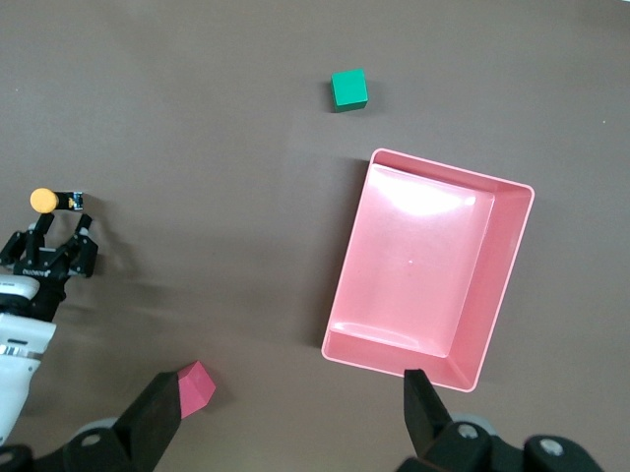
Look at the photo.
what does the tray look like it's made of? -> shiny plastic
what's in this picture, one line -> A wrist camera view looking down at a pink tray, two blocks and part of a second robot arm on a grey-brown surface.
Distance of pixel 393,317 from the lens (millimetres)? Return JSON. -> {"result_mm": 664}
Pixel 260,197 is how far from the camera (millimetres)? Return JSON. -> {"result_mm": 645}
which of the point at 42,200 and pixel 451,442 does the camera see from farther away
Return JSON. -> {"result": "point at 42,200"}
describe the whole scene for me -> A pink rectangular tray sits empty on a plain grey-brown surface, with a green cube above it. A pink block is near the left gripper finger at the bottom. Part of a white and black robot arm with a round yellow piece at its end comes in from the left.
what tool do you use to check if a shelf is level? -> a spirit level
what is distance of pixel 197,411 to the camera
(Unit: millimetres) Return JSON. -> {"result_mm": 688}
